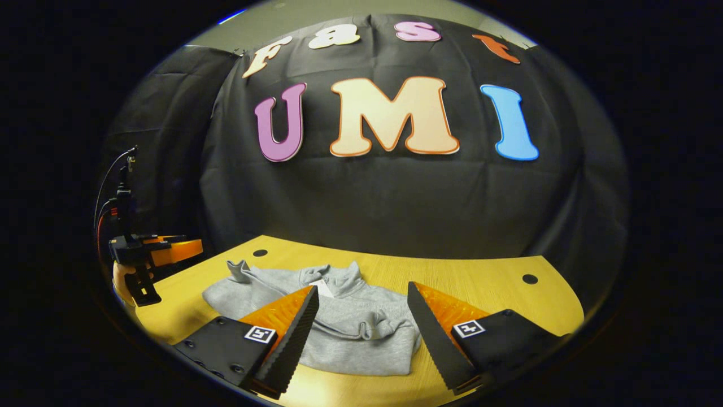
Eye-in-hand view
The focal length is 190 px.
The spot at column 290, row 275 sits 44.1 cm from the camera.
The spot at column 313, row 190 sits 57.7 cm from the camera.
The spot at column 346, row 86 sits 44.3 cm from the camera.
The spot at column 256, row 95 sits 53.2 cm from the camera.
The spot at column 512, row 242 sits 42.3 cm from the camera.
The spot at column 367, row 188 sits 51.9 cm from the camera.
